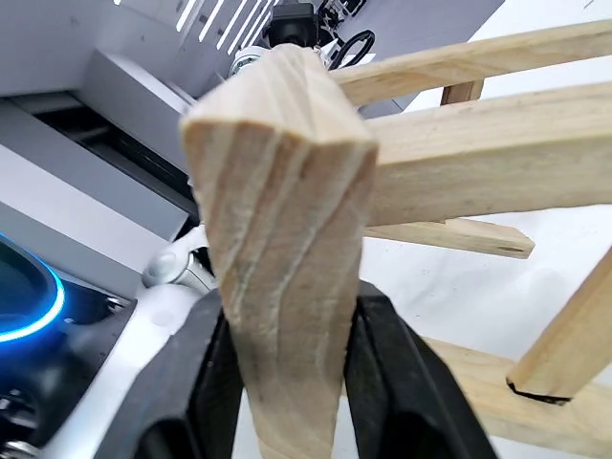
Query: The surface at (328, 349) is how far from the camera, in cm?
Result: Depth: 7 cm.
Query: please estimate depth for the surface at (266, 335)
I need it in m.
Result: I'd estimate 0.07 m.
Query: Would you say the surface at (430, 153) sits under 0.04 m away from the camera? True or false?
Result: false
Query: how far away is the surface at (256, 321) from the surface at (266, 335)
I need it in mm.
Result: 4 mm
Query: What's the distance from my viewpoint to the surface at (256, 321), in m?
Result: Close to 0.07 m.
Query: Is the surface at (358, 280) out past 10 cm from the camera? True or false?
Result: false
